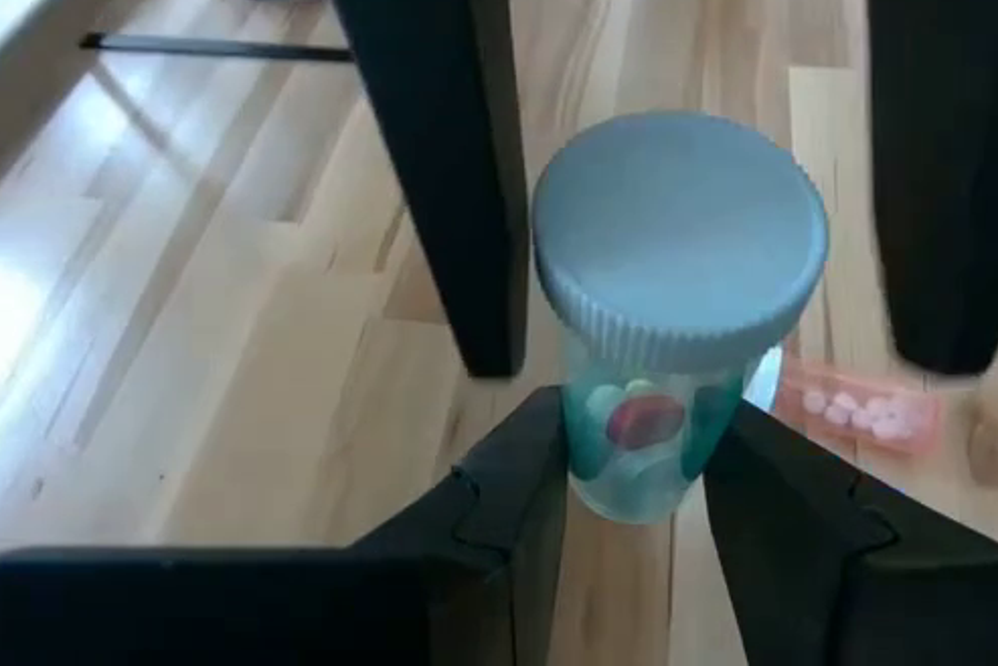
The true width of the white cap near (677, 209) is 2.9 centimeters.
